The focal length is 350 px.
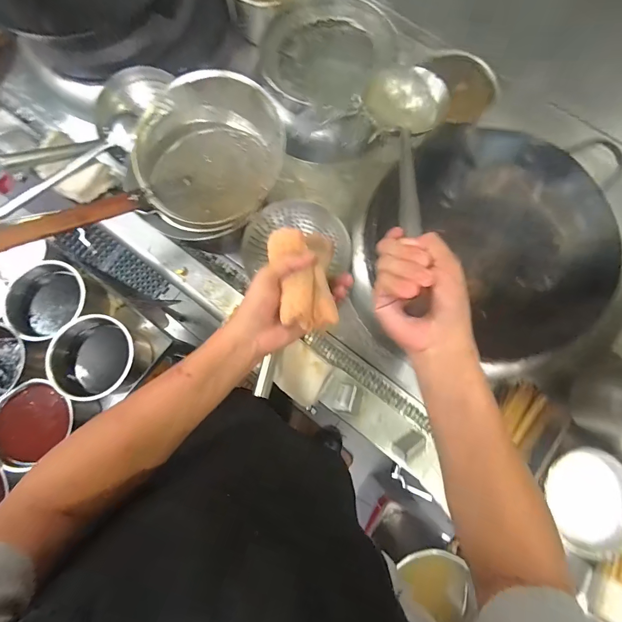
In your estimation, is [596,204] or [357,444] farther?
[357,444]

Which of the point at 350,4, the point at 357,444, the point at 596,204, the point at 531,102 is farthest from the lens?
the point at 357,444

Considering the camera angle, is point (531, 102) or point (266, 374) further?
point (531, 102)

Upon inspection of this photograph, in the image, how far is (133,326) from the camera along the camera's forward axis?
81.4 cm

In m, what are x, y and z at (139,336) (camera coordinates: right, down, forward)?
(-0.382, 0.057, 0.776)

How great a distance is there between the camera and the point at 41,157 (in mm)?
786

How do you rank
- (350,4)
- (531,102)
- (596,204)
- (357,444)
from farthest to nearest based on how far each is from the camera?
1. (357,444)
2. (531,102)
3. (350,4)
4. (596,204)

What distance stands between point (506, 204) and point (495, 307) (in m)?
0.221

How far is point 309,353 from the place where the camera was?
72.8 centimetres

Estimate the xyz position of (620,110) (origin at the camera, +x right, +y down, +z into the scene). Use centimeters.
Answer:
(90.0, -58.4, 101.5)

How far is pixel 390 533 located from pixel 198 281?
0.919 meters

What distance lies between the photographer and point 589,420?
67.9 cm

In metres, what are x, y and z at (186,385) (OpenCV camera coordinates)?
(-0.132, 0.079, 0.372)

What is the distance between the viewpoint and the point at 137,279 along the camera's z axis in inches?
65.19

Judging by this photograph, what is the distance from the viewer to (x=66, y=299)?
2.425 feet

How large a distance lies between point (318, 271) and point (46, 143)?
787 millimetres

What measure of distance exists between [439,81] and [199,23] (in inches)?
26.15

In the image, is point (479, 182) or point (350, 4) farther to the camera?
point (350, 4)

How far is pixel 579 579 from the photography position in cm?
66.2

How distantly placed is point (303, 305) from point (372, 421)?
1.422 feet

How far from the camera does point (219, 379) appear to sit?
384mm

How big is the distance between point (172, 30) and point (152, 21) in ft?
0.148

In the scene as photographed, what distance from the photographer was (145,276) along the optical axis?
1.649 metres
